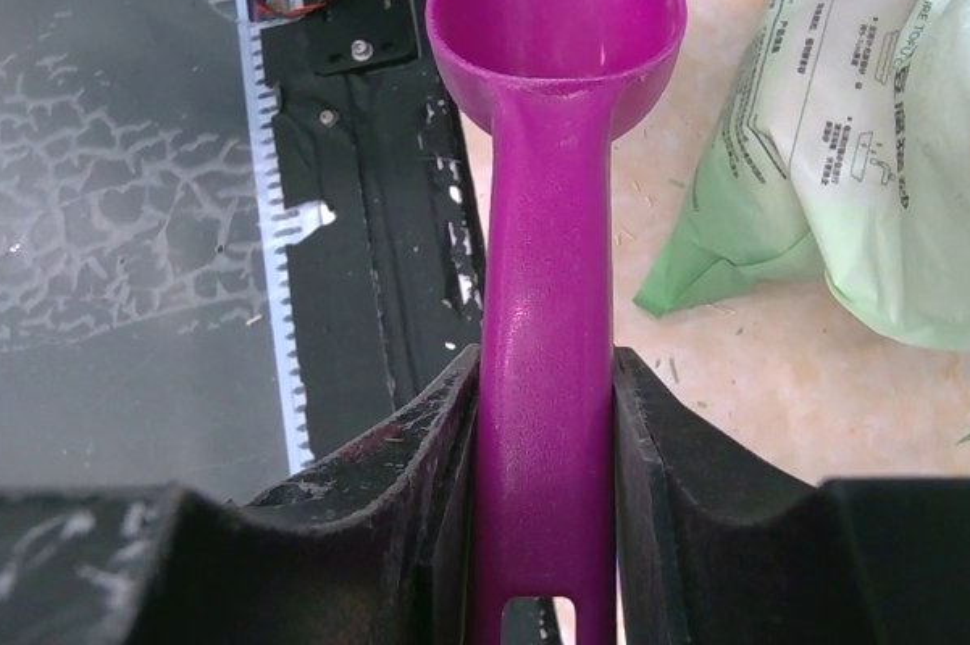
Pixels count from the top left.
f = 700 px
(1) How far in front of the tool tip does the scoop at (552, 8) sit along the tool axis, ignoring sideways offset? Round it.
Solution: 10 centimetres
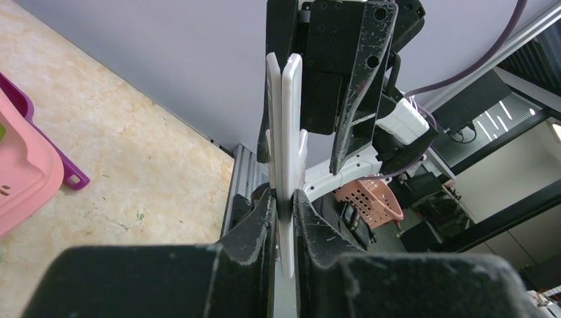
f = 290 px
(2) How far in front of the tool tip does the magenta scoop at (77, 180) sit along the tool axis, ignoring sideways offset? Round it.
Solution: 16 centimetres
